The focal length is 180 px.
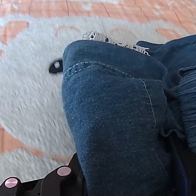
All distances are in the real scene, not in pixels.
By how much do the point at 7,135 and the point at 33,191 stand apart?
11.1 centimetres

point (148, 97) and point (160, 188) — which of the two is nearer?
point (160, 188)

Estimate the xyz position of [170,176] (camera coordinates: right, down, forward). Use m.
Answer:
(0.038, 0.043, 0.087)

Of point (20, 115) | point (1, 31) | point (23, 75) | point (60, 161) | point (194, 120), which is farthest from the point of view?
point (1, 31)

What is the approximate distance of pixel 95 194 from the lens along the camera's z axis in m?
0.08

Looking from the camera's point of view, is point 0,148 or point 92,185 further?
point 0,148

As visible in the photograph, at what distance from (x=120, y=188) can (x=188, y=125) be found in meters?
0.06

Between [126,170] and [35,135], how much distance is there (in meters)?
0.12

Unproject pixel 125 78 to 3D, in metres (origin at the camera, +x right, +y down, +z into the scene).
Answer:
(0.017, -0.013, 0.114)

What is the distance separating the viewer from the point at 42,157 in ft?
0.52

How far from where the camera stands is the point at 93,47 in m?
0.14

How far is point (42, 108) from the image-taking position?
0.19 m

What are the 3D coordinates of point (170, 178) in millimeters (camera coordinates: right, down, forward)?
(38, 44, 86)

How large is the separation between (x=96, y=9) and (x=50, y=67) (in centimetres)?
16.9

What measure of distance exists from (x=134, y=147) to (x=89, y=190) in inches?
1.26

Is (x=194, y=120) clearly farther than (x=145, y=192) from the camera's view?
Yes

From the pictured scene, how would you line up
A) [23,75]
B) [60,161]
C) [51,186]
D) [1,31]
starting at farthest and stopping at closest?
[1,31] → [23,75] → [60,161] → [51,186]

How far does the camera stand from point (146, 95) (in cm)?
10.6

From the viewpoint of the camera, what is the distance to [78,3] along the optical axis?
332mm

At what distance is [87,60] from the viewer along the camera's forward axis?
132mm

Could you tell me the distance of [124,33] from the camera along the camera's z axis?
0.929 ft

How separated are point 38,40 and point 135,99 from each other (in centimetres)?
21.1

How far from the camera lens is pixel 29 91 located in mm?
202
